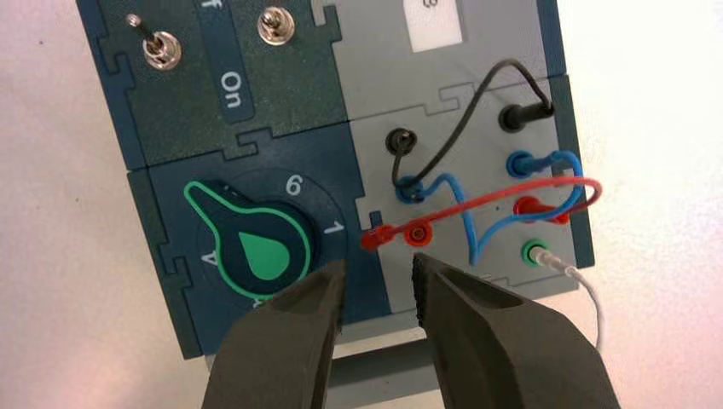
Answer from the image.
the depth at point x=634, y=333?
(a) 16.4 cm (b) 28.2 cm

b

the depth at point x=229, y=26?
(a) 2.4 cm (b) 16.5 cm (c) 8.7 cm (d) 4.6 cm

b

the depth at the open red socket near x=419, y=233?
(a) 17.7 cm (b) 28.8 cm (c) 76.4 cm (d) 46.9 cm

a

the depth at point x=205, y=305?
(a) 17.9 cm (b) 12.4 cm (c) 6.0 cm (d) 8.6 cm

a

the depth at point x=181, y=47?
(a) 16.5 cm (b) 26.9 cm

a

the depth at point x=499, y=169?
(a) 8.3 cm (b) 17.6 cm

b

